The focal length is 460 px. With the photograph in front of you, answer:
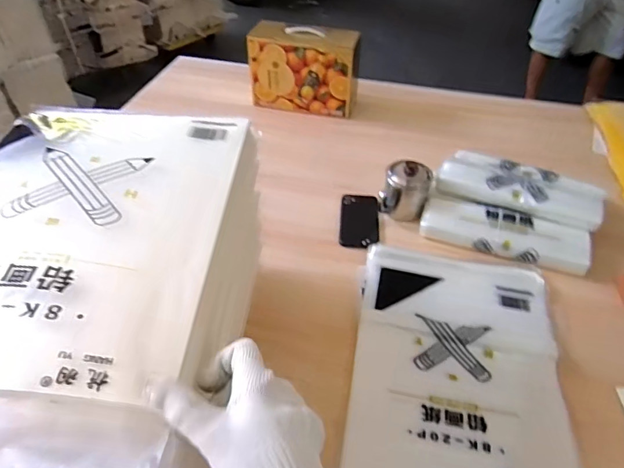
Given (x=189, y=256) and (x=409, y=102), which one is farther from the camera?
(x=409, y=102)

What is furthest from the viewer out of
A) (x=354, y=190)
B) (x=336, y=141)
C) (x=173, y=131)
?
(x=336, y=141)

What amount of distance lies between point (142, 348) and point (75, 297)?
0.070 meters

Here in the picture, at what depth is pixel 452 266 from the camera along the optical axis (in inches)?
31.89

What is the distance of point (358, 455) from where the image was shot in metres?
0.588

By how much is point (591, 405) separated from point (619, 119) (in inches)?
28.27

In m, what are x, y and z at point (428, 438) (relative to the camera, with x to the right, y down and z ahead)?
(0.154, 0.269, 0.601)

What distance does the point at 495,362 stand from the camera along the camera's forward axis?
2.206 ft

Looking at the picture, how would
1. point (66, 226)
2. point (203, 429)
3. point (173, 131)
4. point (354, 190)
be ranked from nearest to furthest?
point (203, 429)
point (66, 226)
point (173, 131)
point (354, 190)

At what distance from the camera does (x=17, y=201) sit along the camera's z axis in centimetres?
42.0

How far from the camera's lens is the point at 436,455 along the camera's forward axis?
0.586m

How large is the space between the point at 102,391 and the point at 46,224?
0.170 meters

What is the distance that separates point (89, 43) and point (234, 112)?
170.1cm

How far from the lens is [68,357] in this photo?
0.324 m

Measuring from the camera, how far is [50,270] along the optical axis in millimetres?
368

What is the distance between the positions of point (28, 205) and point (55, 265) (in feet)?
0.283

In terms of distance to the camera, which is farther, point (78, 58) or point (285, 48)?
point (78, 58)

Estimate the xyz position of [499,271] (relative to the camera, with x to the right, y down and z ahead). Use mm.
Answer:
(327, 66, 796)

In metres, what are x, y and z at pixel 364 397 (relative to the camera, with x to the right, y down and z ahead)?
(0.073, 0.229, 0.640)

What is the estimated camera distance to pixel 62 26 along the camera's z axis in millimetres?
2251

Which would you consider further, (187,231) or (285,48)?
(285,48)

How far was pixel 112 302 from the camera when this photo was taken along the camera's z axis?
14.08 inches

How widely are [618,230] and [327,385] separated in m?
0.641
